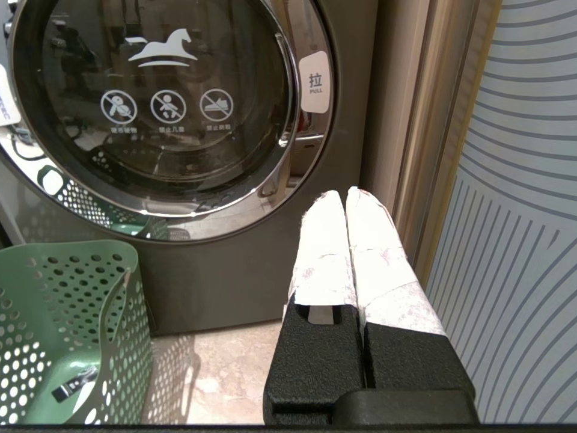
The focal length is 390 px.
What distance is the green laundry basket at pixel [33, 325] from the camera at?
[A] 11.0 inches [B] 18.8 inches [C] 32.1 inches
[C] 32.1 inches
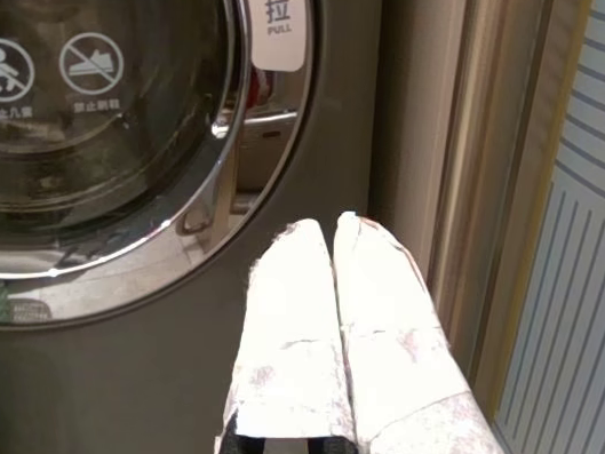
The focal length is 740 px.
What distance is pixel [600, 95] from the camera at?
[A] 18.2 inches [B] 25.8 inches [C] 9.1 inches [D] 12.9 inches
[D] 12.9 inches
